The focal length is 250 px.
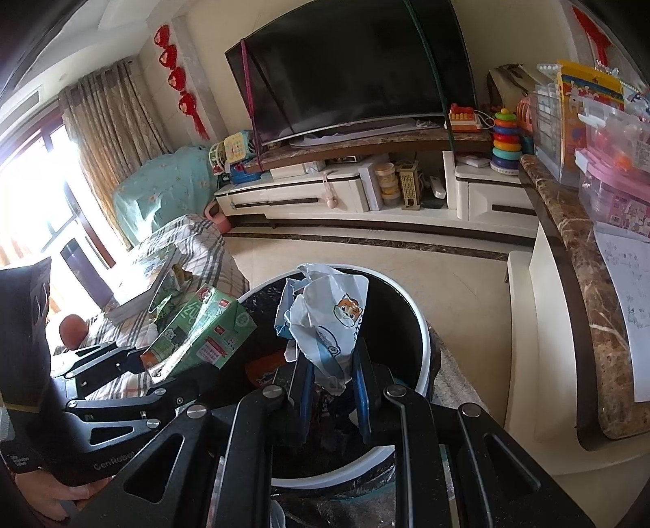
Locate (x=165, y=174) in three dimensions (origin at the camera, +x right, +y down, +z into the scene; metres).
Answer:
(-1.271, -0.799, 1.504)

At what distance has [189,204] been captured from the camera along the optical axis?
1549mm

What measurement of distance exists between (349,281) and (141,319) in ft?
1.328

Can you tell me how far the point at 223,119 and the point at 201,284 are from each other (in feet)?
6.128

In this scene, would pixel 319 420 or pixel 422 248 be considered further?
pixel 422 248

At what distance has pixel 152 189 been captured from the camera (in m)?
1.478

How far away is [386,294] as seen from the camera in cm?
21.6

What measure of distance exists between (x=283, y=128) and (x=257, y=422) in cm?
151.4

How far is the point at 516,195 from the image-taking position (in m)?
0.686

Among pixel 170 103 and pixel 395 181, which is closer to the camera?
pixel 395 181

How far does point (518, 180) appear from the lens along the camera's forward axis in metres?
0.650

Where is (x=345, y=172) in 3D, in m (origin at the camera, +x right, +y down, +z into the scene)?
(0.072, -0.484, 1.069)

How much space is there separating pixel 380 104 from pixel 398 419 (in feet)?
3.955

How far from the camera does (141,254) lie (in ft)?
1.865

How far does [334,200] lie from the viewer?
1.165 m

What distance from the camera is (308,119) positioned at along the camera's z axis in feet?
3.746

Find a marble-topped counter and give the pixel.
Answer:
[585,284]

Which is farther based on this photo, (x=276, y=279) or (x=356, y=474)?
(x=276, y=279)
